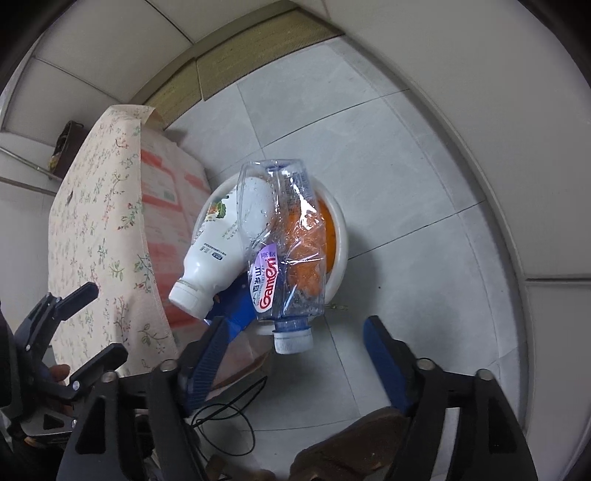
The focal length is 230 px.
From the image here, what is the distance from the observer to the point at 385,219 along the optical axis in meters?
0.364

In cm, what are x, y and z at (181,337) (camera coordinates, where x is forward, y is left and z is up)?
(20.9, 12.2, -8.2)

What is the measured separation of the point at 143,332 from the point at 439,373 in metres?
0.242

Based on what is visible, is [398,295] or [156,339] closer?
[156,339]

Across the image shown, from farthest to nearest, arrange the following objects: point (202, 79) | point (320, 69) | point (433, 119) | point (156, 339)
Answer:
point (202, 79) > point (320, 69) > point (433, 119) > point (156, 339)

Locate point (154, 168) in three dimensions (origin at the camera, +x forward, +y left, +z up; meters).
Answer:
(0.295, 0.230, 0.148)

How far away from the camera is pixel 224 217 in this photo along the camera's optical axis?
0.220 meters

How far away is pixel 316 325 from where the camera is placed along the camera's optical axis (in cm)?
39.0

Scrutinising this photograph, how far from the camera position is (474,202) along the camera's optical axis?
12.21 inches

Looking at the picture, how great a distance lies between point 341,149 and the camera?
1.295ft

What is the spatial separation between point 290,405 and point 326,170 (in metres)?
0.467

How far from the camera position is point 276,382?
1.331 feet

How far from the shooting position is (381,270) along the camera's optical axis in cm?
36.0

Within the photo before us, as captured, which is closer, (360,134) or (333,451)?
(333,451)

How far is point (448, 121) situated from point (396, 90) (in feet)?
0.643

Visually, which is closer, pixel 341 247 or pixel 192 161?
pixel 341 247

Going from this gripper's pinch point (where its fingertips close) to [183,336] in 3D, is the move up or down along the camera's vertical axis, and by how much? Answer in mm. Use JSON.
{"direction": "down", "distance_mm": 45}

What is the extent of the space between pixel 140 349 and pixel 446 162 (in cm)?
54.1

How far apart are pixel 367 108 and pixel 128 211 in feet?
1.522

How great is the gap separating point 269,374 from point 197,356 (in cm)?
38.2

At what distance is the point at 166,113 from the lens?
590mm

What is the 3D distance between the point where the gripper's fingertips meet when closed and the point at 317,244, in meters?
0.085

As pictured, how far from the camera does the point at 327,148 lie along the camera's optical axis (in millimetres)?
404

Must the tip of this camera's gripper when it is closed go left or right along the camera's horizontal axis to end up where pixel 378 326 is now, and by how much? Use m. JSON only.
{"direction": "right", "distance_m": 0.038}

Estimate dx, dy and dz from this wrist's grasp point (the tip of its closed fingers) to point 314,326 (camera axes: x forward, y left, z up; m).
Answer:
(0.262, -0.030, -0.080)

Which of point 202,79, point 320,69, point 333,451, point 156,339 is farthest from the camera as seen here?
point 202,79

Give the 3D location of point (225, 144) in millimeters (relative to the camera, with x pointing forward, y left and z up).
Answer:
(483, 173, 281)
